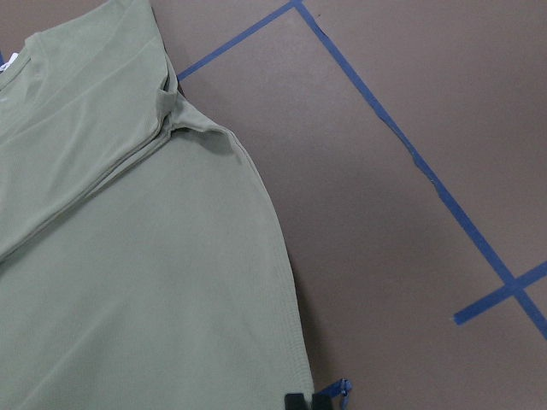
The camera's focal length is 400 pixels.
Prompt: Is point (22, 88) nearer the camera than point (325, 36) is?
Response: no

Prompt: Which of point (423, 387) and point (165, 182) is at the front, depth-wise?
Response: Should be point (423, 387).

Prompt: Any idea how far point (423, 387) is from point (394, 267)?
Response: Looks like 0.104 m.

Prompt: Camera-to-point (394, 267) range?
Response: Point (394, 267) sits about 0.371 m away.

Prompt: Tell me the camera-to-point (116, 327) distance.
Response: Somewhere near 0.416 m.

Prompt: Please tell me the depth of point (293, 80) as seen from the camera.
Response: 0.455 m, roughly.

